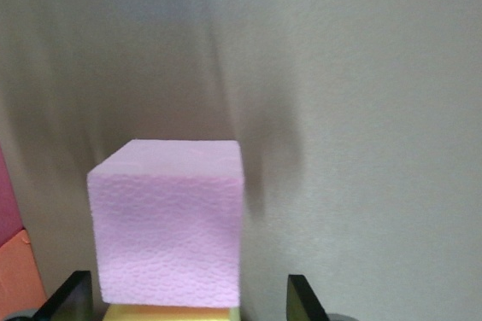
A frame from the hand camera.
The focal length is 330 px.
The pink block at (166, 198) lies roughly 0.067 m from the fingertips.
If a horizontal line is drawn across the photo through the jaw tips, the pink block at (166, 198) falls above it.
